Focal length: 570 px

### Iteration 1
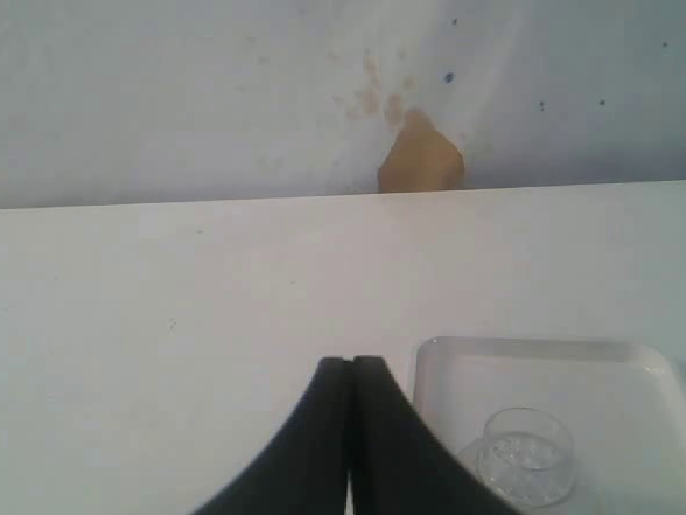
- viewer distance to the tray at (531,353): 43 centimeters.
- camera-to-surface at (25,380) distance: 46 centimeters.
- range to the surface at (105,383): 45 centimeters.

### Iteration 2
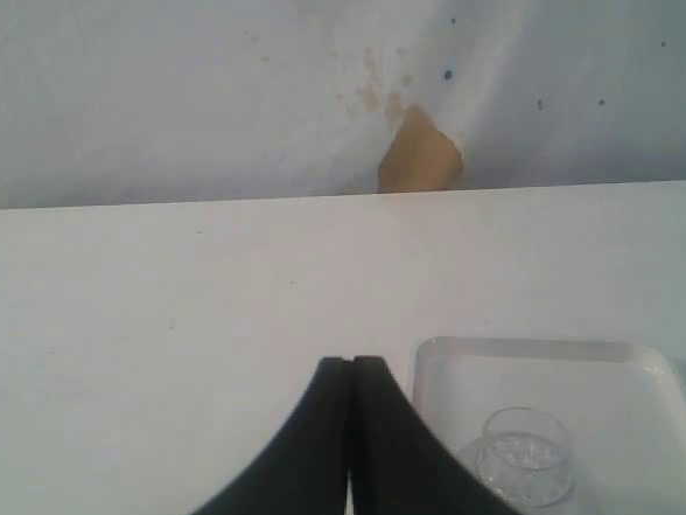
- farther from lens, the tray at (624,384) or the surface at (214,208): The surface at (214,208).

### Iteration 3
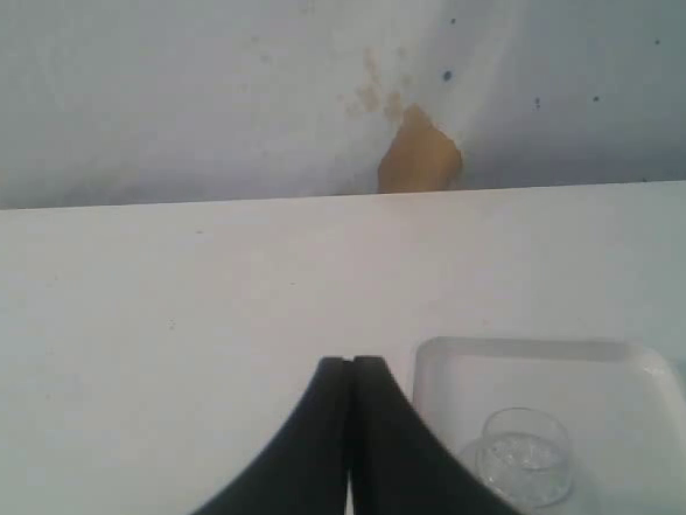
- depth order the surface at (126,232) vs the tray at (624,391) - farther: The surface at (126,232).
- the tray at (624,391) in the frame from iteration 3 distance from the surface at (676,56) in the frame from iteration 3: 45 centimeters.
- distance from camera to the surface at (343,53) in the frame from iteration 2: 66 centimeters.

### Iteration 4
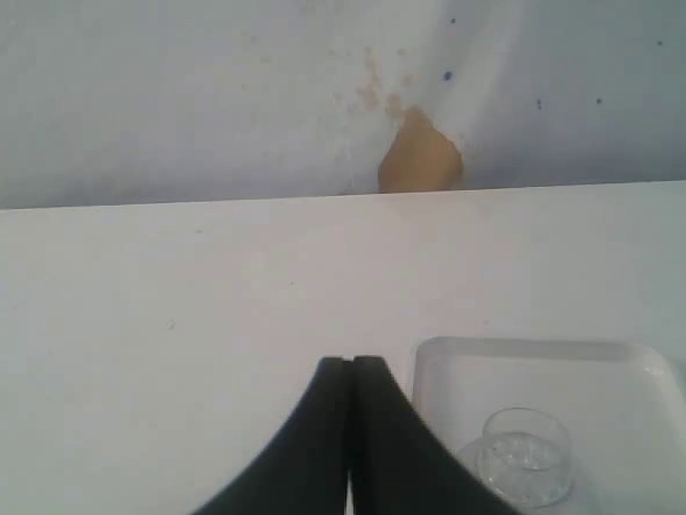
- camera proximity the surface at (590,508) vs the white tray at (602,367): The surface at (590,508).
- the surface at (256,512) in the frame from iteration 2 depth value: 7 centimeters.
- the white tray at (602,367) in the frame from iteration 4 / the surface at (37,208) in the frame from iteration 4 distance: 70 centimeters.
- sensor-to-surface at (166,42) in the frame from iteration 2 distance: 66 centimeters.
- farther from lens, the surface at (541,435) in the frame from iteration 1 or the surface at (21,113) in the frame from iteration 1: The surface at (21,113) in the frame from iteration 1.
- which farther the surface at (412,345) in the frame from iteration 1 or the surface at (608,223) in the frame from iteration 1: The surface at (608,223) in the frame from iteration 1.
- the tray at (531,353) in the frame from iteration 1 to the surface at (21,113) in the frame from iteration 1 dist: 66 centimeters.
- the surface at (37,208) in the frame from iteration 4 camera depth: 77 centimeters.
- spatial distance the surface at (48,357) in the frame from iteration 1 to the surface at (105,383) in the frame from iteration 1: 7 centimeters.
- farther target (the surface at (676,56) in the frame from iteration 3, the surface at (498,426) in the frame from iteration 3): The surface at (676,56) in the frame from iteration 3.
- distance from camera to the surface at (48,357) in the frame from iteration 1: 48 centimeters.
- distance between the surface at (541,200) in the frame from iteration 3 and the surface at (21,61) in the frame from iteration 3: 63 centimeters.
